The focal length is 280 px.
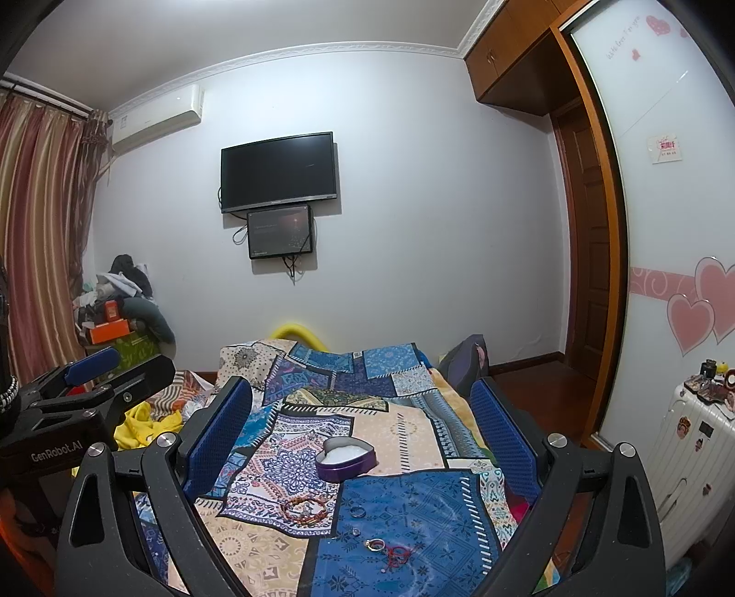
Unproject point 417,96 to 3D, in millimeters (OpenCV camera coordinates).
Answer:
(410, -1439, 1554)

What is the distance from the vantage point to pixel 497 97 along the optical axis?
144.4cm

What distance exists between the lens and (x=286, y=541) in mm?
253

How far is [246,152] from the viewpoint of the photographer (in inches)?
58.93

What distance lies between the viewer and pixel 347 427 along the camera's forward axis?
0.556 metres

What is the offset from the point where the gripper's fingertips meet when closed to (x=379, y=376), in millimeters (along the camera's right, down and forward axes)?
(73, 213, 833)

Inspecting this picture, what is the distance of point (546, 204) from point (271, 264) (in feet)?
6.682

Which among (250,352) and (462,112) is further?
(462,112)

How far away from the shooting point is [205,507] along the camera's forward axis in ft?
0.949

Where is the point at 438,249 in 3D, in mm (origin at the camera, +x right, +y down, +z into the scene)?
(507, -347, 1736)

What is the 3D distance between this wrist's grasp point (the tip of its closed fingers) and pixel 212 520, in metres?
0.353

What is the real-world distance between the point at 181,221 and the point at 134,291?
0.586 m

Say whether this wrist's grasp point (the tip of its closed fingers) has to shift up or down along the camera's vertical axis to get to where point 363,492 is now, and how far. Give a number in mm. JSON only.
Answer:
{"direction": "down", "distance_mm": 246}

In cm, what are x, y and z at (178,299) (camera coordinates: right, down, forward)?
(-124.5, -3.5, 169.3)

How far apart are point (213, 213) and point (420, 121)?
1503 mm

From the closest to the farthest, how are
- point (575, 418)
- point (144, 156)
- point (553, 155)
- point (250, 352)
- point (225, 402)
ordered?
point (225, 402) < point (250, 352) < point (575, 418) < point (144, 156) < point (553, 155)

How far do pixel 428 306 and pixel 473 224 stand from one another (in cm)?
62.6

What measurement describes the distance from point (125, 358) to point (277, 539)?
5.545ft

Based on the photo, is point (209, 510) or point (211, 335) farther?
point (211, 335)

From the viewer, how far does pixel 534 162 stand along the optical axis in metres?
1.662

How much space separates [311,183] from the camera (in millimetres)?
1559

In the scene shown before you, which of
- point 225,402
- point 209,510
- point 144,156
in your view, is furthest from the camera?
point 144,156

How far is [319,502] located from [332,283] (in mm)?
1462

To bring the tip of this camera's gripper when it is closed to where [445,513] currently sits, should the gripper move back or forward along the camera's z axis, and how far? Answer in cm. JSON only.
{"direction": "forward", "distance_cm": 15.5}

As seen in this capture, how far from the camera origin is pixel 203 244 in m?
1.648

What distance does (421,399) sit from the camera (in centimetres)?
77.6

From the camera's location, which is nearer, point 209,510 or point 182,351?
point 209,510
